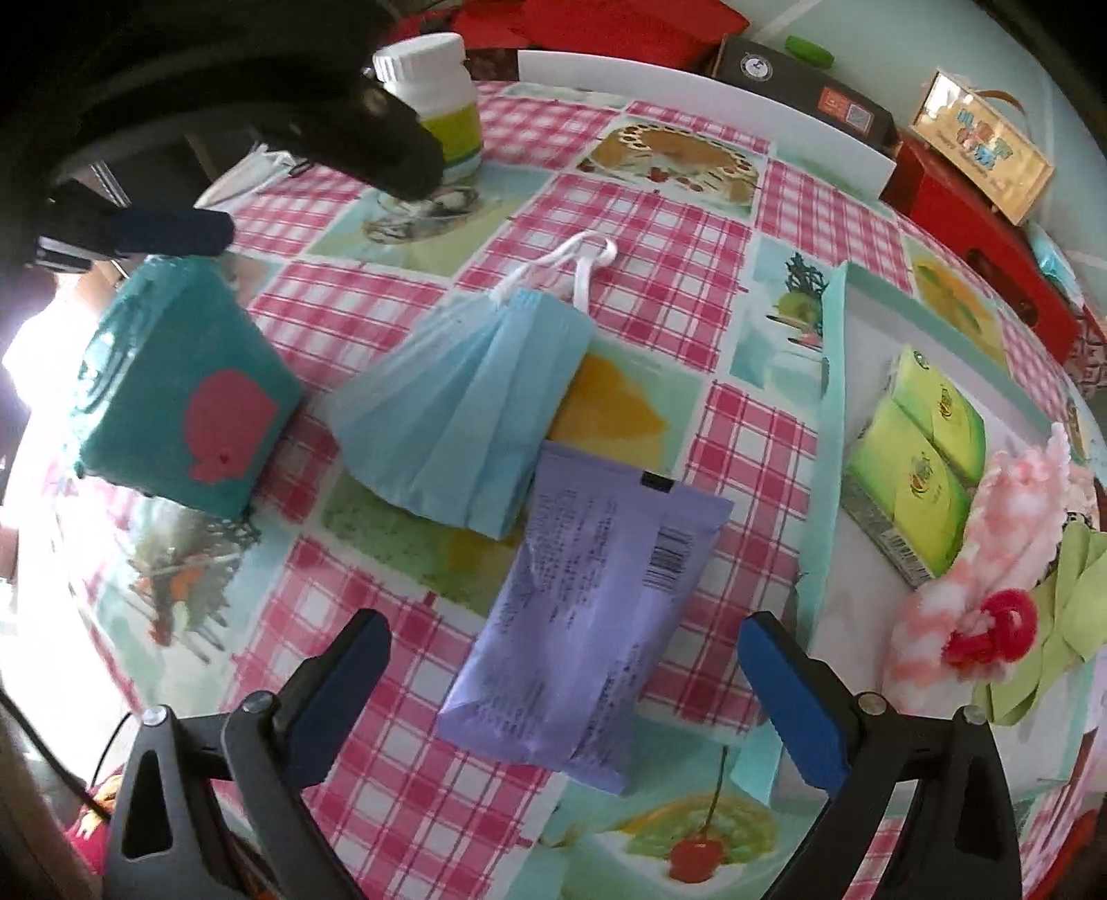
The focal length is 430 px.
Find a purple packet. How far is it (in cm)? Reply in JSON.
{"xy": [589, 624], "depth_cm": 11.2}
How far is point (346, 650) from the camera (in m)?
0.08
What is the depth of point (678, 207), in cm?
20.1
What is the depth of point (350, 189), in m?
0.22
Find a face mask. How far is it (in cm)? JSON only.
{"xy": [464, 416], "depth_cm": 12.9}
